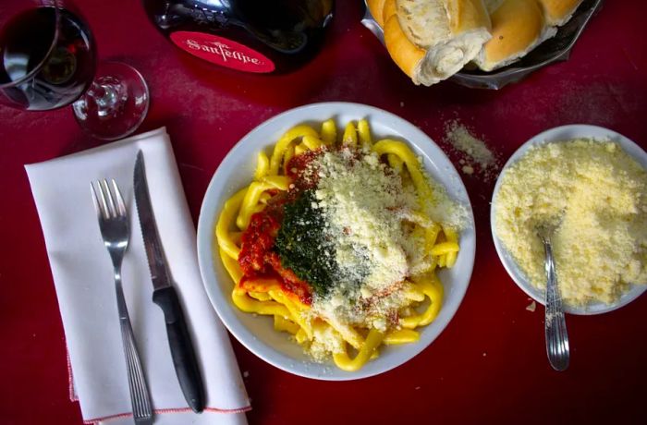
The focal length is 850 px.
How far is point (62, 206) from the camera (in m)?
0.734
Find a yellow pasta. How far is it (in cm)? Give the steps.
Position in the image: (293, 302)
Edges: (258, 154), (413, 341)
Size in pixels = √((413 - 258)² + (341 - 154)²) = 243 px
Physical size ≈ 19.8 cm
Depth = focal length × physical size / size in pixels = 850 × 19.8 / 243 = 69.3 cm
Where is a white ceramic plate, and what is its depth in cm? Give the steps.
Position in the image: (242, 177)
Edges: (250, 349), (403, 119)
Size in pixels = √((403 - 250)² + (349 - 119)²) = 276 px
Physical size ≈ 22.6 cm
Depth = focal length × physical size / size in pixels = 850 × 22.6 / 276 = 69.6 cm
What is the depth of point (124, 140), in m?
0.735
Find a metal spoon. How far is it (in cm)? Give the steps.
Position in the image: (553, 306)
Edges: (545, 224), (560, 369)
Size in pixels = √((560 - 545)² + (369 - 224)²) = 146 px
Physical size ≈ 12.0 cm
Depth = focal length × physical size / size in pixels = 850 × 12.0 / 146 = 69.9 cm
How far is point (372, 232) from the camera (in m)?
0.653
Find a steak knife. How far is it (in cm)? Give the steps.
Position in the image: (167, 297)
Edges: (138, 152), (197, 411)
Size in pixels = √((197 - 138)² + (411 - 152)²) = 266 px
Physical size ≈ 22.4 cm
Depth = focal length × physical size / size in pixels = 850 × 22.4 / 266 = 71.6 cm
